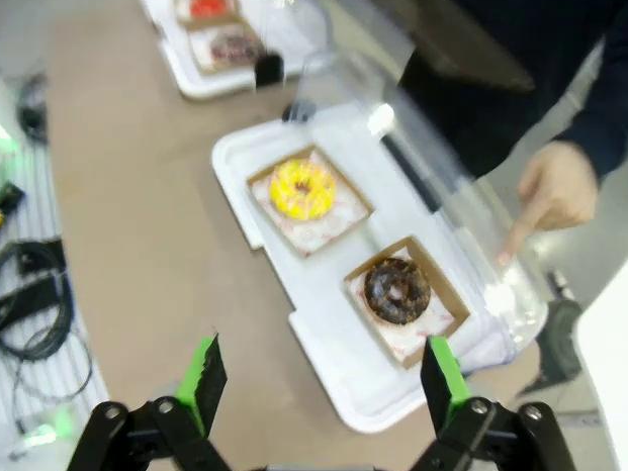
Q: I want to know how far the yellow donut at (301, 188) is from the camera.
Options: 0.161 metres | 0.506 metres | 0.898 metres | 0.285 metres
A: 0.506 metres
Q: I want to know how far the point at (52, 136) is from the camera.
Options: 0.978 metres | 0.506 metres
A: 0.506 metres
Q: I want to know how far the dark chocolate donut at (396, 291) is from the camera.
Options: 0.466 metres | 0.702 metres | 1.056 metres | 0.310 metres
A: 0.466 metres
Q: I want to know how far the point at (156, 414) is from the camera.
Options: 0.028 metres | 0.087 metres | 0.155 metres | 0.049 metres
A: 0.087 metres
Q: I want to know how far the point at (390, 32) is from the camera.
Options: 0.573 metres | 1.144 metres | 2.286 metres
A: 2.286 metres
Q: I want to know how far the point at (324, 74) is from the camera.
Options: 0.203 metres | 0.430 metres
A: 0.430 metres
